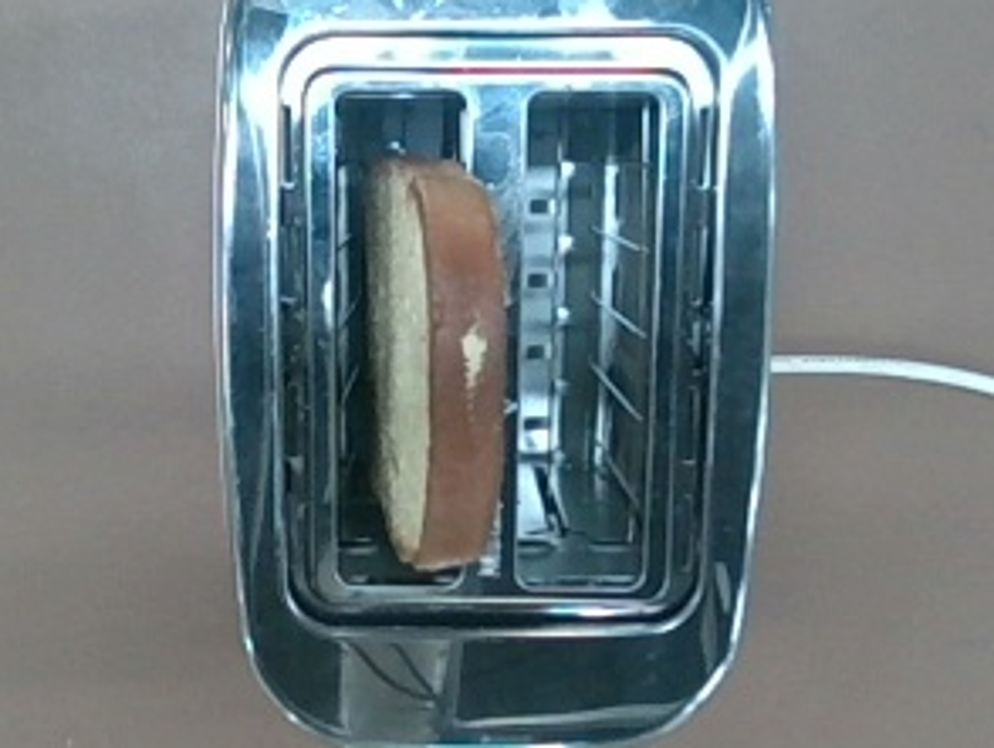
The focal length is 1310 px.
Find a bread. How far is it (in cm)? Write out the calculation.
Pixel: (434, 214)
Opposite edges: (432, 159), (446, 568)
Size in the image = √((446 - 432)² + (568 - 159)²) = 409 px
True size ≈ 10.3 cm
Distance = focal length × true size / size in the image = 1310 × 10.3 / 409 = 33.0 cm
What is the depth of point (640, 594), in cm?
38.3
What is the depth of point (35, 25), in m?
0.525
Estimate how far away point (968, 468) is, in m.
0.554
